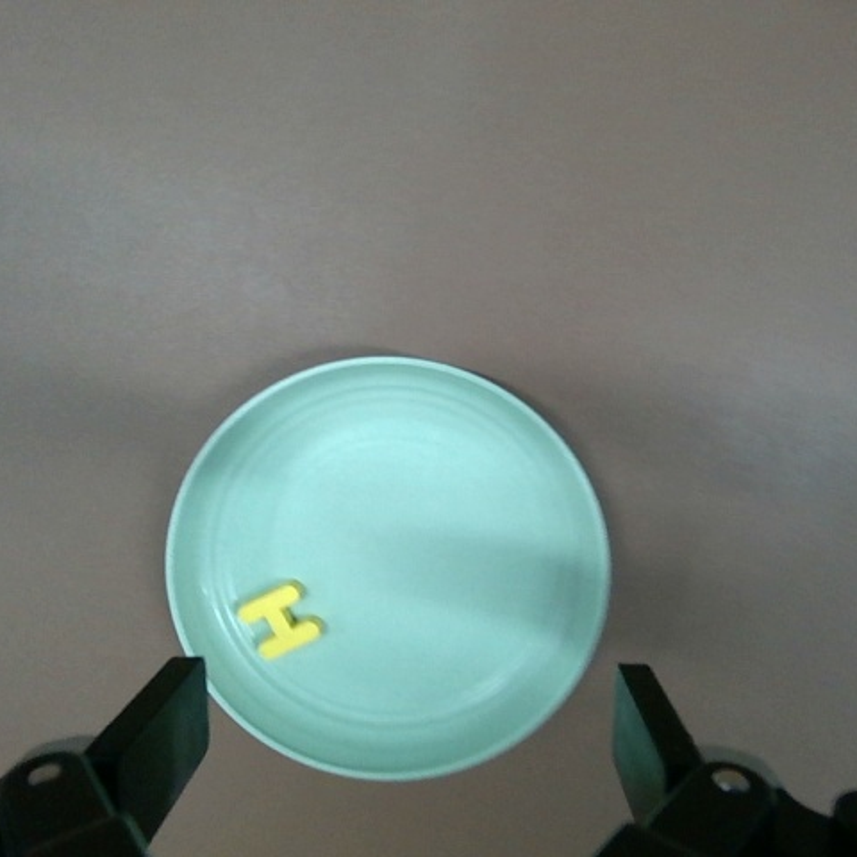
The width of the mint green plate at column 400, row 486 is 0.198 m.
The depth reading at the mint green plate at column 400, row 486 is 0.328 m.
